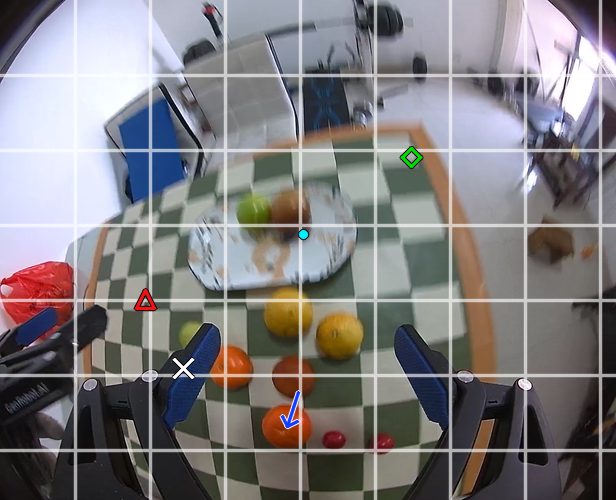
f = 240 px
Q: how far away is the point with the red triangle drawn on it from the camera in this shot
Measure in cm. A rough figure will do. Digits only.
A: 39
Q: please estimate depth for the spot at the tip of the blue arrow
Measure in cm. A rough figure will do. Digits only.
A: 23
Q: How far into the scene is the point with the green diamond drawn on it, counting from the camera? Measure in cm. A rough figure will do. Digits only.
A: 38
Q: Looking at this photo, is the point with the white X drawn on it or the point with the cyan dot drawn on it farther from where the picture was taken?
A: point with the cyan dot drawn on it
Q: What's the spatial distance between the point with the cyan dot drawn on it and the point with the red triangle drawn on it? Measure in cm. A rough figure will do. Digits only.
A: 34
